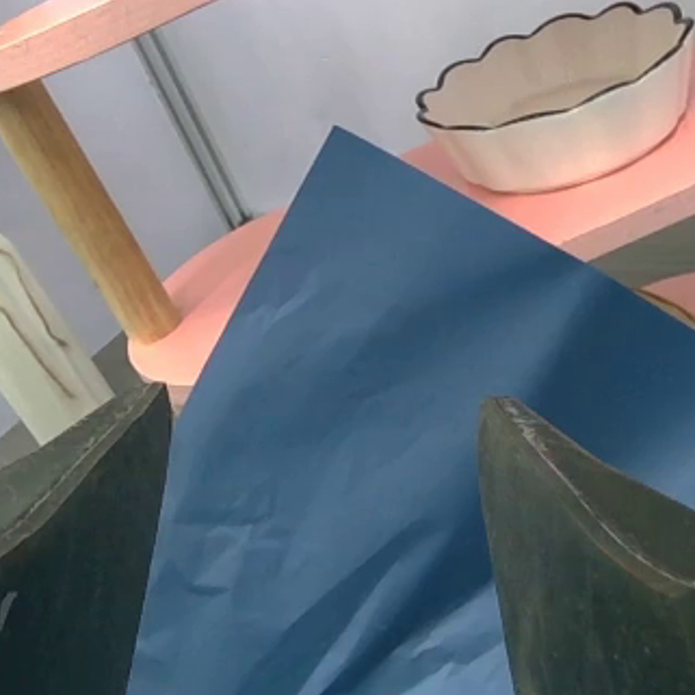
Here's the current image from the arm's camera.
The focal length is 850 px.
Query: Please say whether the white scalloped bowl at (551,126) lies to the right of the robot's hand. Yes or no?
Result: yes
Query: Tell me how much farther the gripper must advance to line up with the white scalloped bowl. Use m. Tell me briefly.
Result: 0.225 m ahead.
